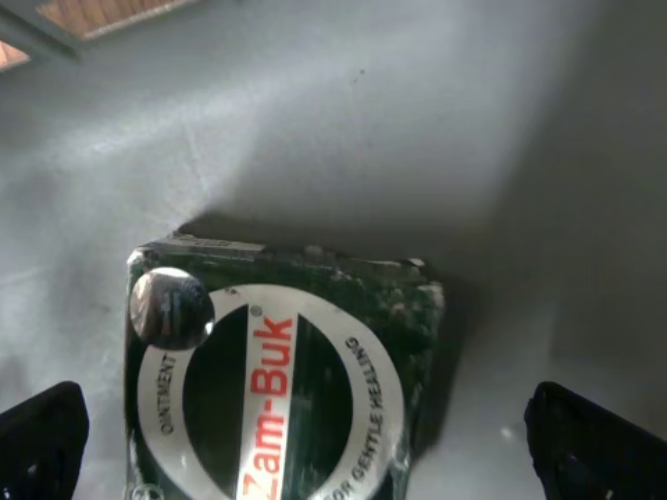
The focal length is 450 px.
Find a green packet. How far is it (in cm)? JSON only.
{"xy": [273, 414], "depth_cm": 8.8}
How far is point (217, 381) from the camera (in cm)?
8.8
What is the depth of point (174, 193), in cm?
11.6
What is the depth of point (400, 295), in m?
0.085
